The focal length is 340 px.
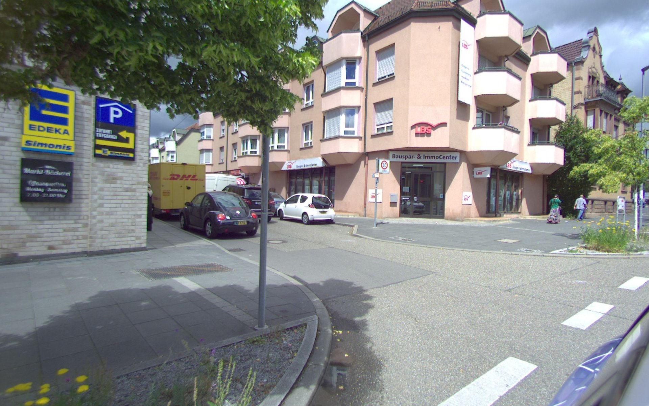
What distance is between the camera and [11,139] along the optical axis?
6225mm

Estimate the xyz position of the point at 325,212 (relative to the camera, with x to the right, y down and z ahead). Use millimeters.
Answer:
(245, 638, 16263)

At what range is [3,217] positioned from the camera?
6176 mm

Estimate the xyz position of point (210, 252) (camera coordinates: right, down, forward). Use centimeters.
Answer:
(-274, 128, 836)

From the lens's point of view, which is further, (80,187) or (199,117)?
(80,187)

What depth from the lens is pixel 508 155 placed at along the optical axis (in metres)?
17.6

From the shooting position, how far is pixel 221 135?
120ft

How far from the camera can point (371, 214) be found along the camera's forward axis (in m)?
18.8

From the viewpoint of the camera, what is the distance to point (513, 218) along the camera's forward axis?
20.1m

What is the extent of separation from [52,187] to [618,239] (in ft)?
46.1

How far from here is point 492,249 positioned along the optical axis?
380 inches

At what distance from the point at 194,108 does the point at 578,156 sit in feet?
89.1

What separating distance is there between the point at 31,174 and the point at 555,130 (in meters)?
31.2

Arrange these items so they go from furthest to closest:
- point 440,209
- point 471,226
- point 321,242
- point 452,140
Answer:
point 440,209 > point 452,140 > point 471,226 > point 321,242

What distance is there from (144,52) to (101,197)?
695 cm

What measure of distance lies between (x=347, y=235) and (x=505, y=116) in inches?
535

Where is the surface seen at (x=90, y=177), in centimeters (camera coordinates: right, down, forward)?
(-489, -45, 713)

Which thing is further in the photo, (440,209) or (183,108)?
(440,209)

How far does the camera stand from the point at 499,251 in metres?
9.52

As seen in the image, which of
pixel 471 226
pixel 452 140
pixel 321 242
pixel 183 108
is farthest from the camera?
pixel 452 140

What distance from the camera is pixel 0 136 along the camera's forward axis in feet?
20.0

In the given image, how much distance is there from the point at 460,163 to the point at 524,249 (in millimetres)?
8750

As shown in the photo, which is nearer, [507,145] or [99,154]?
[99,154]
